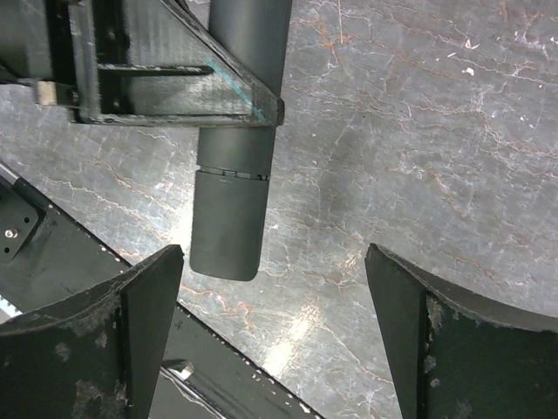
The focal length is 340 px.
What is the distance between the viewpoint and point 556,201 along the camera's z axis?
0.310 metres

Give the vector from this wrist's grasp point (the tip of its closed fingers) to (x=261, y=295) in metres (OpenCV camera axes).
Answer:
(-0.013, 0.067, 0.193)

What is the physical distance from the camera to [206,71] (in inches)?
6.04

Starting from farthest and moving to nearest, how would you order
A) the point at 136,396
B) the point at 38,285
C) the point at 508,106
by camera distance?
1. the point at 38,285
2. the point at 508,106
3. the point at 136,396

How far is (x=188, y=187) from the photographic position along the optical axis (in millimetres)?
347

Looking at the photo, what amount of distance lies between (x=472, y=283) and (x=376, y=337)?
10.4 centimetres

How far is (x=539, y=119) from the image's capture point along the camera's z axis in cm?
31.0

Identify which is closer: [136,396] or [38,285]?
[136,396]

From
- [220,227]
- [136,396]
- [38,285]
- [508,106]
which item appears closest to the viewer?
[136,396]

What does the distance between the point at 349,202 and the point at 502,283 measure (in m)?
0.162

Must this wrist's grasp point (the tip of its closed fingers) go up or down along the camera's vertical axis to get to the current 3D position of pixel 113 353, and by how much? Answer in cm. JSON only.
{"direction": "down", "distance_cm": 1.9}

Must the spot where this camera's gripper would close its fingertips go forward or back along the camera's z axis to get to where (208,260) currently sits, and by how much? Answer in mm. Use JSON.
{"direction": "forward", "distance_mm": 32}

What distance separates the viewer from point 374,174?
327mm

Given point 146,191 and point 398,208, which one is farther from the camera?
point 146,191

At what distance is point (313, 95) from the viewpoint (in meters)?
0.331

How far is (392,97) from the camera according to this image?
323 mm

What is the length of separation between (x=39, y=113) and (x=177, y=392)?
330mm

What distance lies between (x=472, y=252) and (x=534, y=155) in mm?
104

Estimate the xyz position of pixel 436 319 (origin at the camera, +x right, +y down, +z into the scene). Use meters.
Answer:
(0.040, 0.027, 0.085)

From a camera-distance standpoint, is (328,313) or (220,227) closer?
(220,227)

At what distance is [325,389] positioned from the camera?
0.337 m

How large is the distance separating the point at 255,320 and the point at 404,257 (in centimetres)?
15.9

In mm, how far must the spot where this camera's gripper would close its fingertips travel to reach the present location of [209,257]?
47

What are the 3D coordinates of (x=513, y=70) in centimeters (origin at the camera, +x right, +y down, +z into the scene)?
(21.8, -12.9, 31.1)

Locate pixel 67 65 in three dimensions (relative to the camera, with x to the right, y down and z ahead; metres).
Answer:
(-0.092, -0.064, 0.148)

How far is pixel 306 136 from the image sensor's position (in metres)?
0.333
